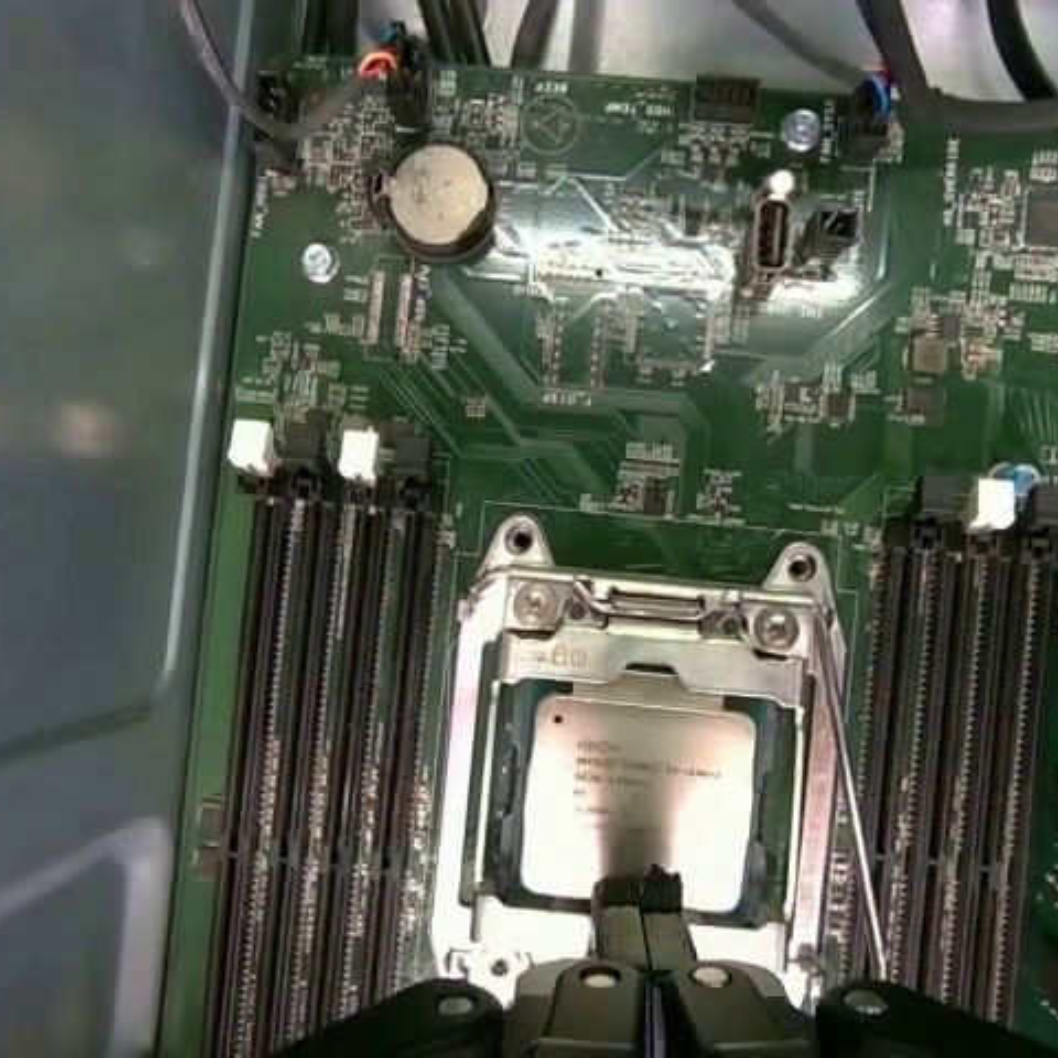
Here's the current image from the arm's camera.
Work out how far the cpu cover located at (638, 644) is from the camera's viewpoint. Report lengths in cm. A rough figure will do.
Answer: around 17 cm
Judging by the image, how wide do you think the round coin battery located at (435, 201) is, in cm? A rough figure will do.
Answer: around 2 cm
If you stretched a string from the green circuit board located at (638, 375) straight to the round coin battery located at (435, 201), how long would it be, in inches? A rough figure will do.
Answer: around 2 in
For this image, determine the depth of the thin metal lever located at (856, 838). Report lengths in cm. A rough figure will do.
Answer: around 17 cm
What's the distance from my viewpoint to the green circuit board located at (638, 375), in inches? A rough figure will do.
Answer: around 7 in
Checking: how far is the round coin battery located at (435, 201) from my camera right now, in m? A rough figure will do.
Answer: around 0.17 m
